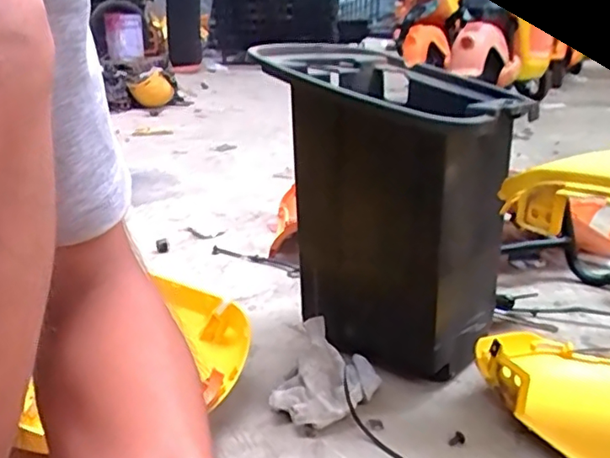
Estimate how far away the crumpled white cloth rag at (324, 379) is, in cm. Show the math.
Edges: (360, 355), (294, 424)
Real size ≈ 10.3 cm
Size in pixels = √((360 - 294)² + (424 - 355)²) = 95 px
Focal length ≈ 580 px
Distance from the camera = focal length × real size / size in pixels = 580 × 10.3 / 95 = 62.9 cm
